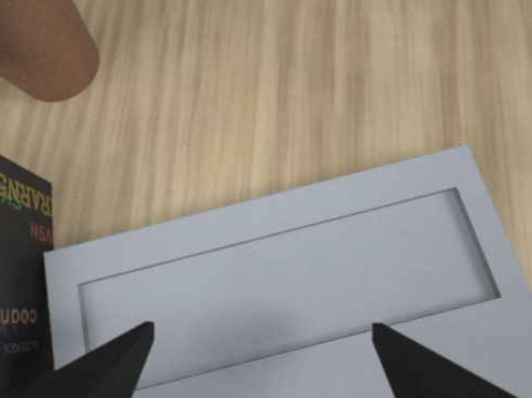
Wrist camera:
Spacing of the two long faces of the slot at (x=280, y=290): 51 millimetres
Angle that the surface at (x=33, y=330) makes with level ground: 90 deg
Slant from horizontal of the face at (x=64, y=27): 84 deg
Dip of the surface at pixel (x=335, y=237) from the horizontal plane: 0 deg
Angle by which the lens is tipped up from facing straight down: 15 deg
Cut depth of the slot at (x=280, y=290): 6 millimetres
